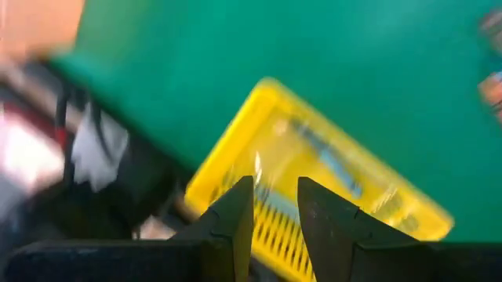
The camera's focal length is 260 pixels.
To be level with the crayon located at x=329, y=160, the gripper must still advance 10 centimeters.
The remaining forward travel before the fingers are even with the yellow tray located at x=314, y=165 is 11 centimeters.
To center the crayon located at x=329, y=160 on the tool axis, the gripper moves 6 centimeters to the right and 3 centimeters down.
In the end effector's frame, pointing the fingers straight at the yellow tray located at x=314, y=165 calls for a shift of 4 centimeters to the right and 4 centimeters down.
